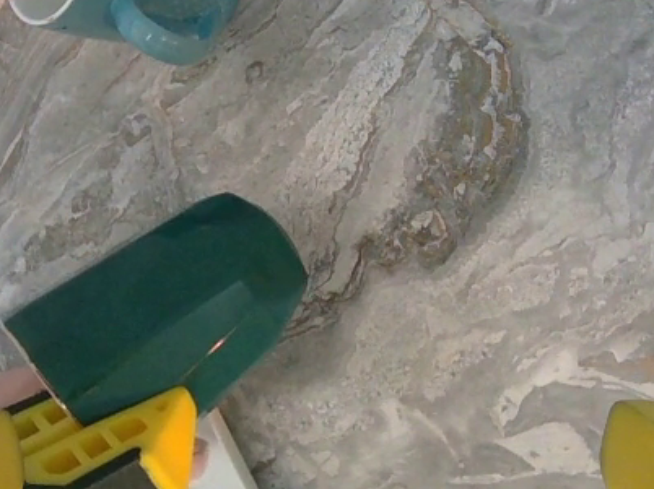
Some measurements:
the handle at [163, 43] fingertip range - 22.7 cm
